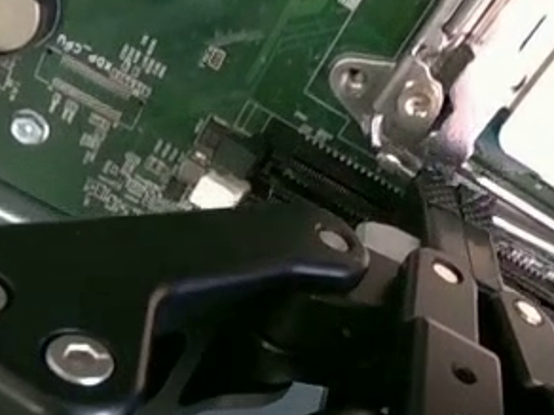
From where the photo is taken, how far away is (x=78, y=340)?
77 mm

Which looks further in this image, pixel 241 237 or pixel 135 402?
pixel 241 237

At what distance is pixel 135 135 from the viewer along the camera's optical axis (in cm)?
16.6

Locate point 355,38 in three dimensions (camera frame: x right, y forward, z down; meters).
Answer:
(0.016, 0.148, -0.033)

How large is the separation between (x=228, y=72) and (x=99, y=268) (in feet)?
0.252

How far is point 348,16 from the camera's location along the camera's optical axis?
0.146 m

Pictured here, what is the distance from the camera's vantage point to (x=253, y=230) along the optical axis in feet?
0.351

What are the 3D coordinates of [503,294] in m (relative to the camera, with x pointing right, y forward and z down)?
(0.038, 0.122, 0.015)

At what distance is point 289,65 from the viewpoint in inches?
6.02

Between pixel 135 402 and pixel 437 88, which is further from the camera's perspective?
pixel 437 88

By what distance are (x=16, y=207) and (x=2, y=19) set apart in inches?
1.68

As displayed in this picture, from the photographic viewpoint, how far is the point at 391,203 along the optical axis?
0.535 ft

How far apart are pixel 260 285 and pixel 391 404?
2.5 cm

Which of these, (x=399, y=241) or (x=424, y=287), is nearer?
(x=424, y=287)

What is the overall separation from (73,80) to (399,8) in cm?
6.8

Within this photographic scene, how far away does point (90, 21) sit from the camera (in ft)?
0.512

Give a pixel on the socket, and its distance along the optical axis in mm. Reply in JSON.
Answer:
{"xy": [431, 78], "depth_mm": 143}

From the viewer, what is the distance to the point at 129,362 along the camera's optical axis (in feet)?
0.250
